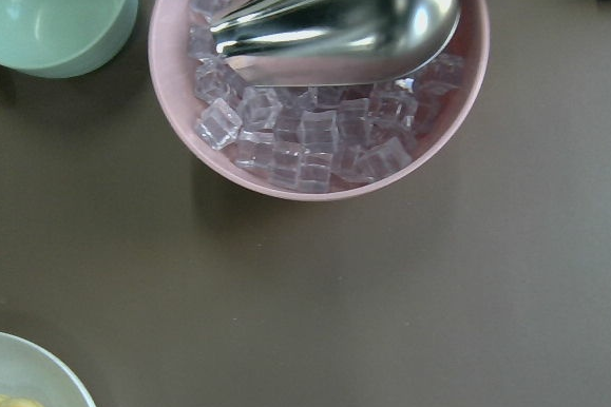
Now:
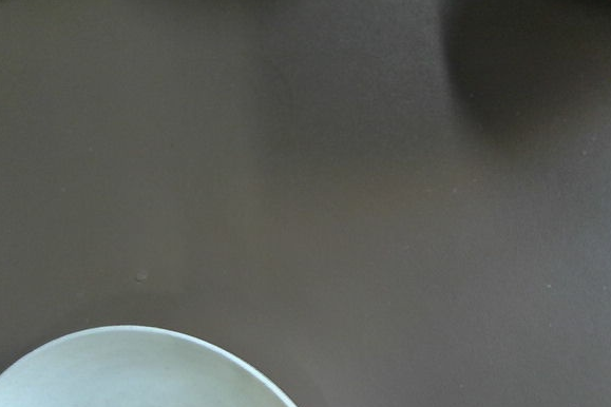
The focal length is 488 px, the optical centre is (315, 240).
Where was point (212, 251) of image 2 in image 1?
[29, 277]
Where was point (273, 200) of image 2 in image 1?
[69, 249]
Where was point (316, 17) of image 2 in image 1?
[107, 144]
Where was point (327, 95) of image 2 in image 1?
[108, 190]
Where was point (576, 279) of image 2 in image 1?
[229, 306]
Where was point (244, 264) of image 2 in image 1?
[47, 286]
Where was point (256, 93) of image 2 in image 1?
[67, 184]
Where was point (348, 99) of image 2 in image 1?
[119, 194]
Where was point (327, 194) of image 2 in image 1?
[101, 248]
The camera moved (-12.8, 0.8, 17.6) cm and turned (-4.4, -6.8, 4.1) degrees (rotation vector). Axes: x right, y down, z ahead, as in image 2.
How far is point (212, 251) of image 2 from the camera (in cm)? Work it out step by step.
Same point in image 1: (29, 277)
Lens distortion: small
Corrected for the turn = (29, 277) rotated by (4.4, 6.8, -4.1) degrees = (105, 255)
Parallax in x = 105 − 212 = -107 px
Pixels from centre = 105 − 315 = -210 px
Depth = (focal length × move right − pixels from centre × move ahead) / parallax = (488 × (-12.8) − (-210) × 17.6) / (-107) = (-6246.4 − (-3696)) / (-107) = -2550.4 / (-107) = 23.8 cm
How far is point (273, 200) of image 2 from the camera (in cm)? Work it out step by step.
Same point in image 1: (69, 249)
Lens distortion: small
Corrected for the turn = (69, 249) rotated by (4.4, 6.8, -4.1) degrees = (138, 227)
Parallax in x = 138 − 273 = -135 px
Pixels from centre = 138 − 315 = -177 px
Depth = (focal length × move right − pixels from centre × move ahead) / parallax = (488 × (-12.8) − (-177) × 17.6) / (-135) = (-6246.4 − (-3115.2)) / (-135) = -3131.2 / (-135) = 23.2 cm
